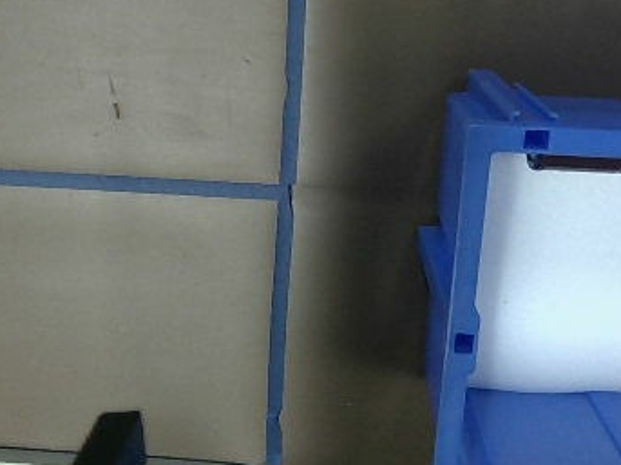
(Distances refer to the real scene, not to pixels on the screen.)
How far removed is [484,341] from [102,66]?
0.899ft

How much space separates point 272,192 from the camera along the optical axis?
0.50 meters

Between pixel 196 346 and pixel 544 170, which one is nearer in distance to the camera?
pixel 544 170

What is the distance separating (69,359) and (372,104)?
252 mm

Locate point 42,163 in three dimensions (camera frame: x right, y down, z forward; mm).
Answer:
(-158, -41, 495)

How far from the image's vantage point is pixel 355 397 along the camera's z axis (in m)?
0.55

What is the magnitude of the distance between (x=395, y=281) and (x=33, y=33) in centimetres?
25.7

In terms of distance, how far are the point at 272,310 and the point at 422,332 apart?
0.09m

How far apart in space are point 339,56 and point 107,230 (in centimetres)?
17.5

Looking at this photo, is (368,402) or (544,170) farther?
(368,402)

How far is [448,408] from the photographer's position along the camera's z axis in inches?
15.36

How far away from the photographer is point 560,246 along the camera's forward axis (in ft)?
1.57

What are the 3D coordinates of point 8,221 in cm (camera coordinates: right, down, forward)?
(-18.3, -0.7, 50.9)

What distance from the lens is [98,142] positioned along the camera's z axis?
0.49 m

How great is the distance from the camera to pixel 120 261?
516 millimetres

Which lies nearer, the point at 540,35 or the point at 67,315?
the point at 540,35

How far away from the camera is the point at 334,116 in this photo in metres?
0.48

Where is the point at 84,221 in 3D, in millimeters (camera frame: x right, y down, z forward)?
(-136, -7, 507)

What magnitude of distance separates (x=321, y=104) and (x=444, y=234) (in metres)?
0.10

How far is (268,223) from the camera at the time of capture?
0.50 meters

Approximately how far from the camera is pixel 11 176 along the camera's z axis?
0.50m
